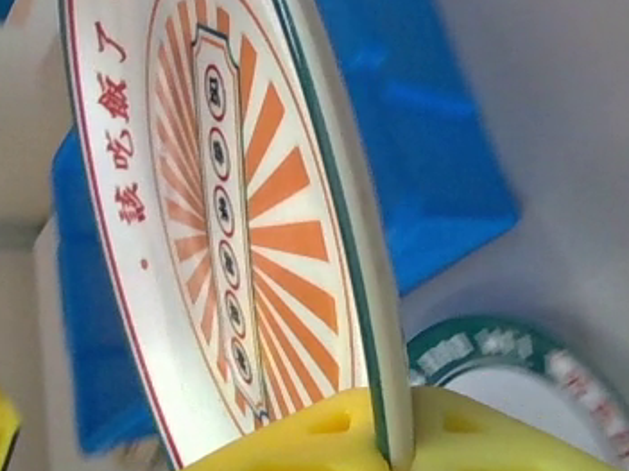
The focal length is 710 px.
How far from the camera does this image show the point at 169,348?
20.8 cm

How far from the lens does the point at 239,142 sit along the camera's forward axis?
5.54 inches

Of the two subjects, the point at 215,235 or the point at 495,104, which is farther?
the point at 495,104

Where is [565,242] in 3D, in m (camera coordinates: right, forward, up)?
(0.115, 0.314, -0.003)

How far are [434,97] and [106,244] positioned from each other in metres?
0.169

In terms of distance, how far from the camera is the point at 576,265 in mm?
309

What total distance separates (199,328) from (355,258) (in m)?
0.129

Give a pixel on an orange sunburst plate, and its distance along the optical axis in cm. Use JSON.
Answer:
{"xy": [217, 158], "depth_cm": 15.5}

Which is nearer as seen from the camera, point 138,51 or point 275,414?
point 275,414

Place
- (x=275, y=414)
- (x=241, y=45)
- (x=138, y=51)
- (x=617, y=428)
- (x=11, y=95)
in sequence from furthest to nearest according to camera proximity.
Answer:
(x=11, y=95), (x=617, y=428), (x=138, y=51), (x=275, y=414), (x=241, y=45)

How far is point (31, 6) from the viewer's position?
2.042ft

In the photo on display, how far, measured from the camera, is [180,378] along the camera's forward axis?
0.671 ft

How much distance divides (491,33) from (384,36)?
2.71 inches

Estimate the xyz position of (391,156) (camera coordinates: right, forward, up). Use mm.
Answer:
(31, 277, 31)

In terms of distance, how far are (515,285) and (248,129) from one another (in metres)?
0.234

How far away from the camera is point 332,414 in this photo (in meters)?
0.084

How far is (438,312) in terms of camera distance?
0.378 m

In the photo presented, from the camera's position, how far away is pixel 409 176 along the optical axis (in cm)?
27.6
